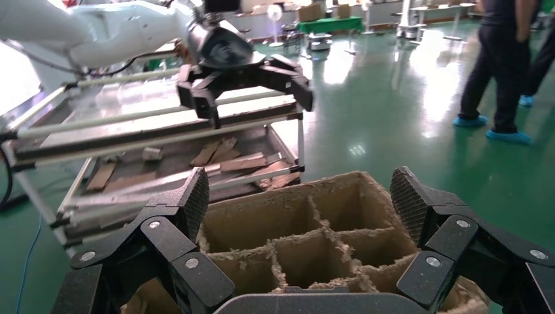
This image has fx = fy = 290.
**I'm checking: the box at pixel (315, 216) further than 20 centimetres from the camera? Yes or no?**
Yes.

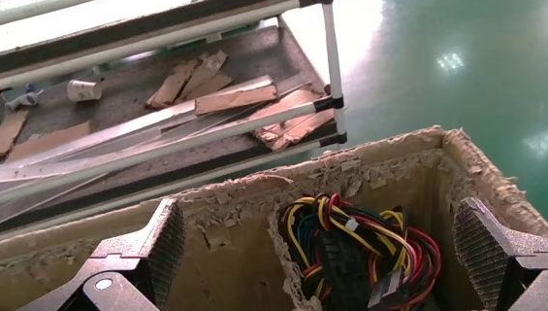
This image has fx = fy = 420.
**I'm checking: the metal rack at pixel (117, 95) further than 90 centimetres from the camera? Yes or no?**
Yes.

